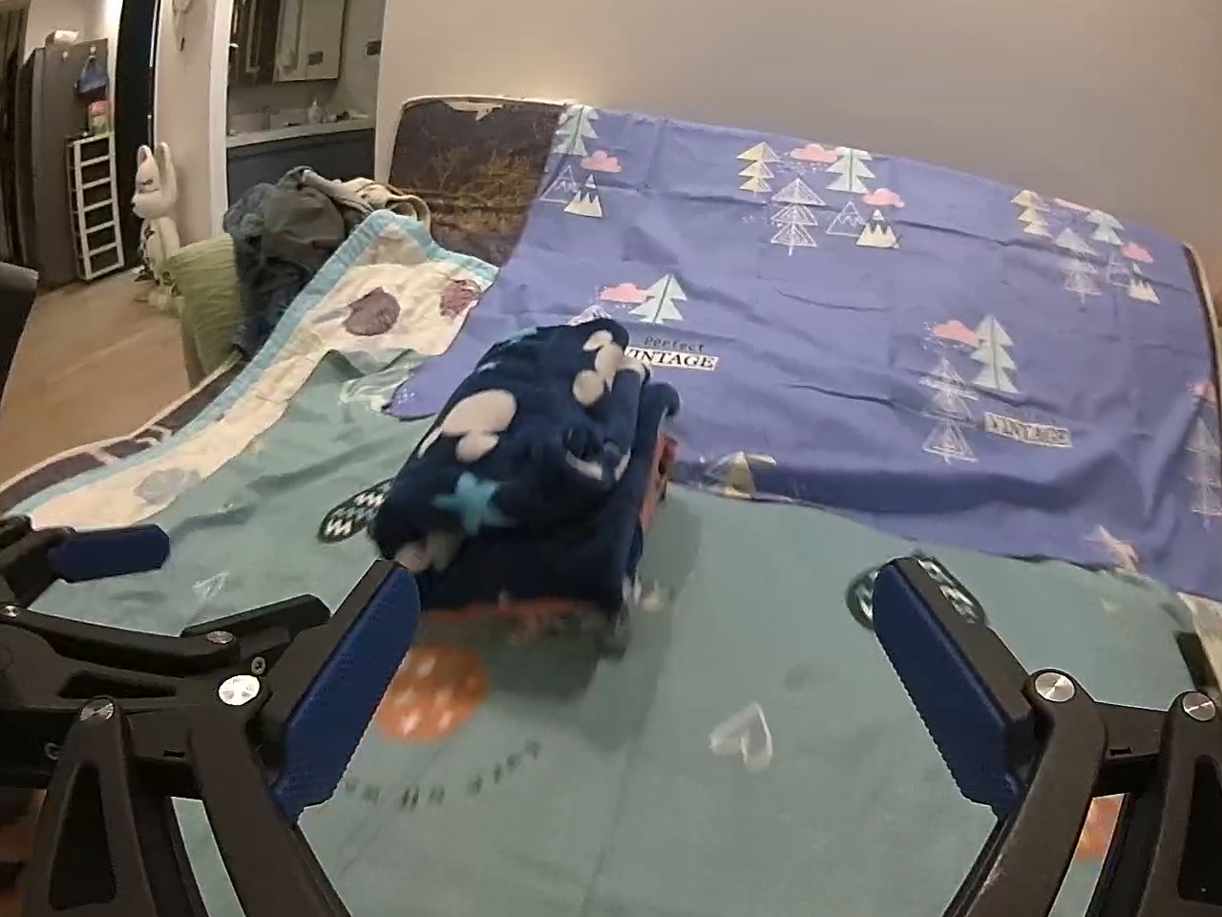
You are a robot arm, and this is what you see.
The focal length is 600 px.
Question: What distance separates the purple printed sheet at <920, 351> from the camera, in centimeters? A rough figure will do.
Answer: About 87 cm from the camera.

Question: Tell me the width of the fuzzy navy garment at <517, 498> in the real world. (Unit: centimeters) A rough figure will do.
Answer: Looks like 17 cm.

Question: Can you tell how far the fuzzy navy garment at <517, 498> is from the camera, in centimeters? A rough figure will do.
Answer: The camera is 39 cm from the fuzzy navy garment at <517, 498>.

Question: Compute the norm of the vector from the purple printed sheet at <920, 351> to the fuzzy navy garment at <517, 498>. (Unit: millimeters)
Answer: Roughly 727 mm in a straight line.

